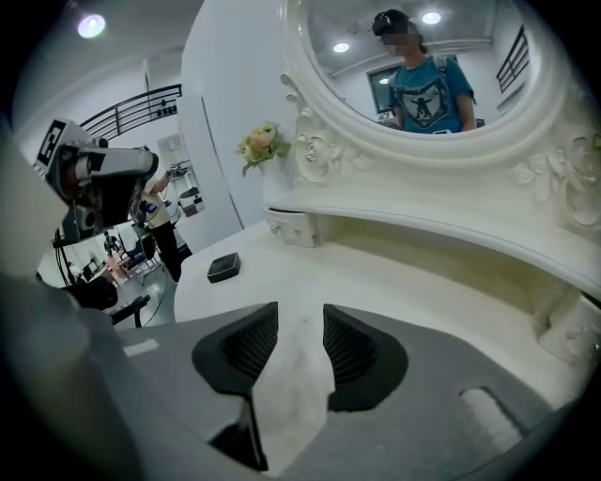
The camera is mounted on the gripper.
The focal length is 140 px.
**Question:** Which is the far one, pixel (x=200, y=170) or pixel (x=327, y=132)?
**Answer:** pixel (x=200, y=170)

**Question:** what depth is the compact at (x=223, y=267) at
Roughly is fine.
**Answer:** 26 cm

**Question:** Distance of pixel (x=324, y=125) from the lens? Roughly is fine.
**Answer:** 26 cm

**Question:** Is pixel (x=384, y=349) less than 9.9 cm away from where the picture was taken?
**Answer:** yes

